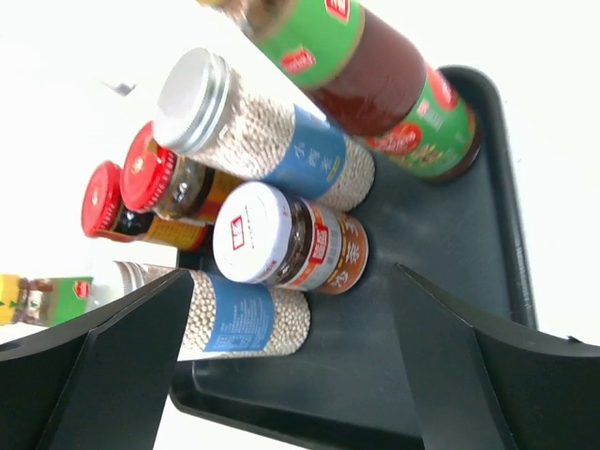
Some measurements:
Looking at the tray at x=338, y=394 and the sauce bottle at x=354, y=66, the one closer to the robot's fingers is the sauce bottle.
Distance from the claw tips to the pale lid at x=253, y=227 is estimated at 0.073m.
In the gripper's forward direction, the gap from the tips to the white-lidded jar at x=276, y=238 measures 0.046m.
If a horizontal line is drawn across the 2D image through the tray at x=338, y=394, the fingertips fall above it.
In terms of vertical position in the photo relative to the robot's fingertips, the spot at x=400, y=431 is further down.
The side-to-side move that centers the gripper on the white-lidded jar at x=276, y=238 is 0.009m to the left.
